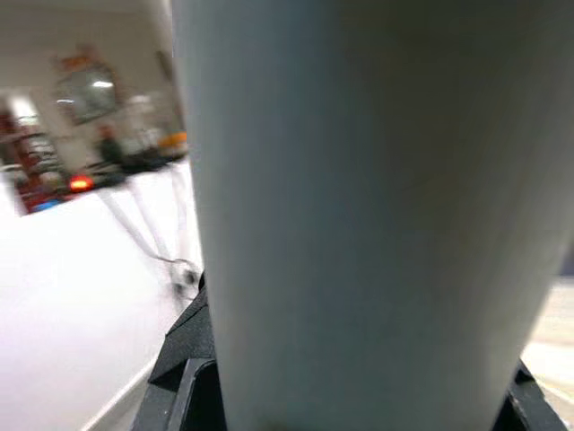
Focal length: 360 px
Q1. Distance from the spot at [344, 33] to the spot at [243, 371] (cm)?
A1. 5.4

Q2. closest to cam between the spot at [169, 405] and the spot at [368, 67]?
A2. spot at [368, 67]

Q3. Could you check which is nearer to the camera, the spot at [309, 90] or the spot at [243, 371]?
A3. spot at [309, 90]

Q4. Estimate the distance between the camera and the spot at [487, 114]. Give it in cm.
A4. 4.1

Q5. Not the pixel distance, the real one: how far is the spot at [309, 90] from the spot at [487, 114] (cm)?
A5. 2.1

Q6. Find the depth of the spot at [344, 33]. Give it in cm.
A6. 3.9

